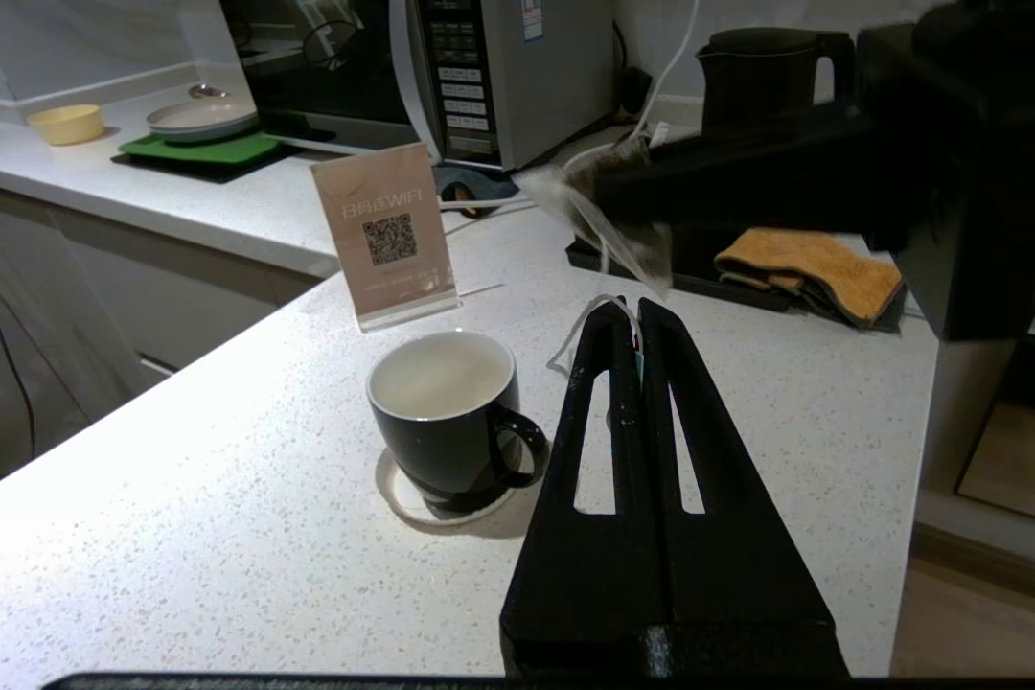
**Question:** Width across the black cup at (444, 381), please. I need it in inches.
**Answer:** 3.2 inches

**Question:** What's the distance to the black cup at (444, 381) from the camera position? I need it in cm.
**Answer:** 41.2 centimeters

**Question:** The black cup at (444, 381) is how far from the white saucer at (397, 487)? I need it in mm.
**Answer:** 85 millimeters

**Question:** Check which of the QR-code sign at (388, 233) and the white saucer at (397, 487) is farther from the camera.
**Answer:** The QR-code sign

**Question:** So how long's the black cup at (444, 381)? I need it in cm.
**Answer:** 11.8 centimeters

